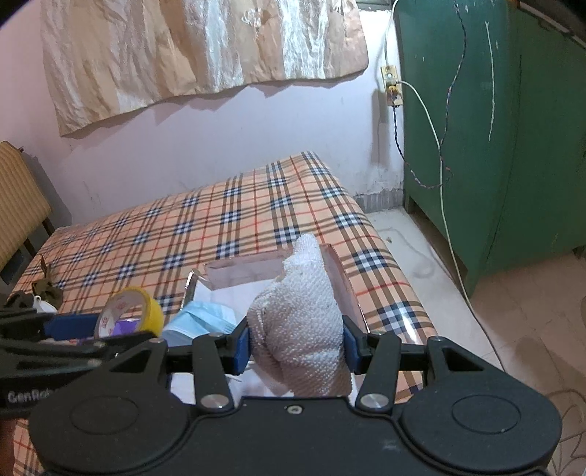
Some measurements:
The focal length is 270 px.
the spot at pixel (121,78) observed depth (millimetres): 711
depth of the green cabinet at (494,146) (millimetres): 496
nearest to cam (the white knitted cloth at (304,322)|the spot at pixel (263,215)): white knitted cloth at (304,322)
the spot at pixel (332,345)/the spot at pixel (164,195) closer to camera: spot at pixel (332,345)
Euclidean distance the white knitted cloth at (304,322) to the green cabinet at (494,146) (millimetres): 683
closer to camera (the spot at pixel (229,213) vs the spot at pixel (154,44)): spot at pixel (229,213)
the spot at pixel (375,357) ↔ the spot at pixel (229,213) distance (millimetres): 470
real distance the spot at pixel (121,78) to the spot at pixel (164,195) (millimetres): 554
